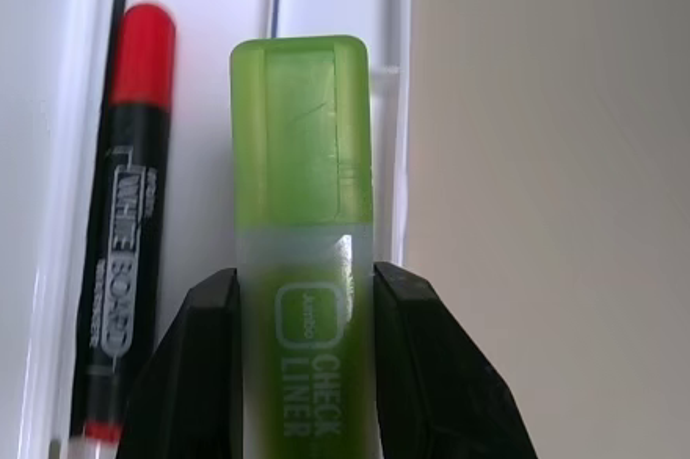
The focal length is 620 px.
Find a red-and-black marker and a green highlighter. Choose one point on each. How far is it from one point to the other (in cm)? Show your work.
Red-and-black marker: pixel (118, 309), depth ≈ 16.3 cm
Green highlighter: pixel (298, 90), depth ≈ 10.9 cm
Difference in the image plane ≈ 6.1 cm
Depth difference = 16.3 - 10.9 = 5.4 cm
Straight-line distance = √(difference in the image plane² + depth difference²) = √(6.1² + 5.4²) = 8.1 cm
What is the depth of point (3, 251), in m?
0.16
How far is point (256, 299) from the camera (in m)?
0.11
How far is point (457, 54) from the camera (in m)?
0.18
